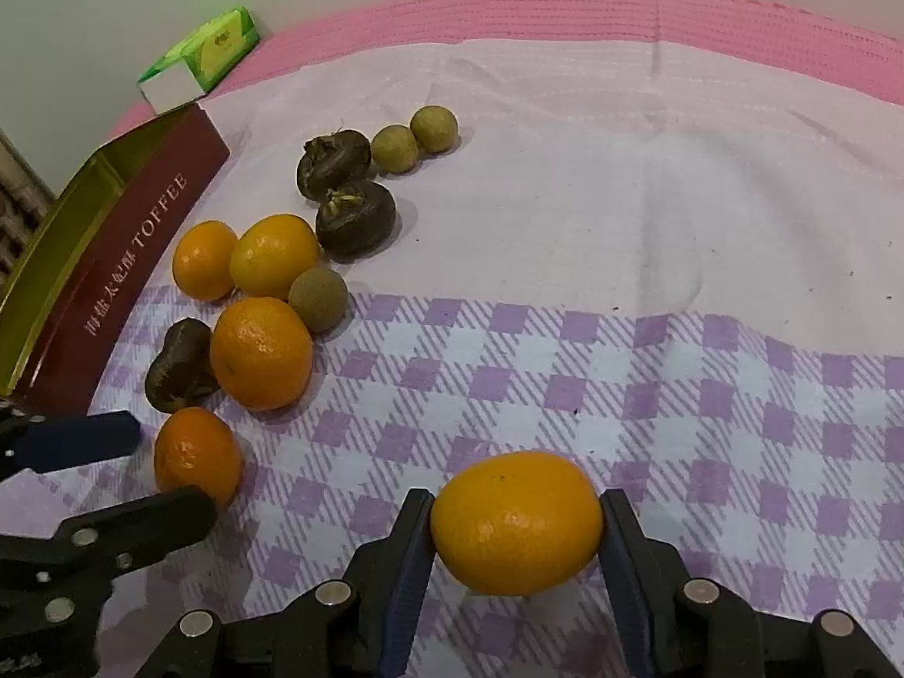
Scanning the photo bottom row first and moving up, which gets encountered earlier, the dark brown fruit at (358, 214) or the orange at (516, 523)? the orange
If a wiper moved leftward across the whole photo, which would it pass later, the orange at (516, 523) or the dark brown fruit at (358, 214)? the dark brown fruit
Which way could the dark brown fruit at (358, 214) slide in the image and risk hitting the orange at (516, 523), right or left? right
